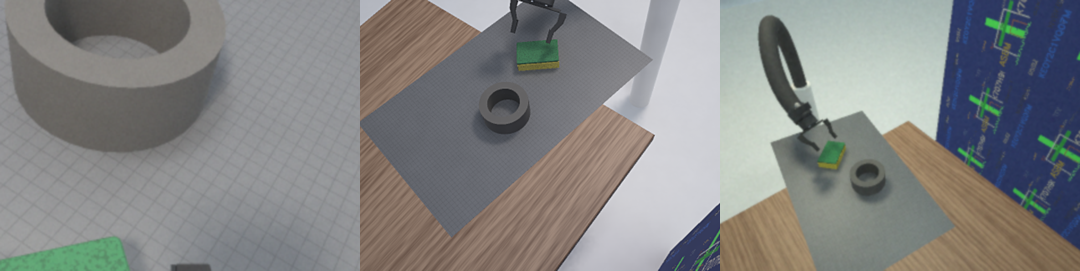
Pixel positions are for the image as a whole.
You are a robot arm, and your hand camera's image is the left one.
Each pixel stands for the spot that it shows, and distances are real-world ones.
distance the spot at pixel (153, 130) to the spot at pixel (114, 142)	2 cm
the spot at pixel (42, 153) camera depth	25 cm
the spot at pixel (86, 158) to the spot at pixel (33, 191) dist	3 cm
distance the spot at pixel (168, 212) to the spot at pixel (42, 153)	7 cm
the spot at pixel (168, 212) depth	24 cm
